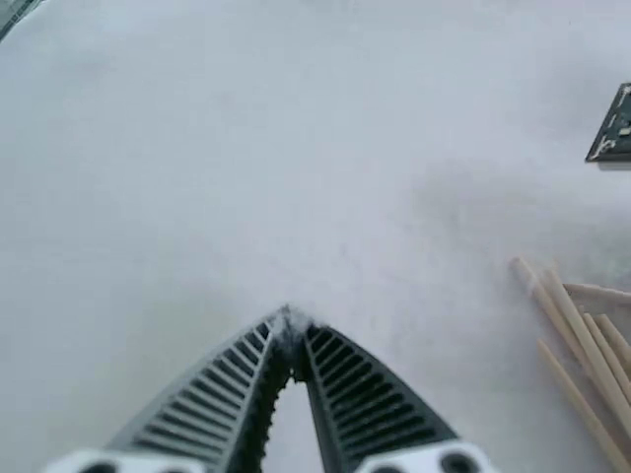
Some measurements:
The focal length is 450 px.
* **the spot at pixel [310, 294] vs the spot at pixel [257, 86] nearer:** The spot at pixel [310, 294].
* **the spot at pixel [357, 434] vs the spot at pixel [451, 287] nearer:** The spot at pixel [357, 434].
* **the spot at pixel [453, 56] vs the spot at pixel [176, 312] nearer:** The spot at pixel [176, 312].
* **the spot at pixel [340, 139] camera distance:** 263 mm.
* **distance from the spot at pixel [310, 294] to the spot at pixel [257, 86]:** 147 mm.
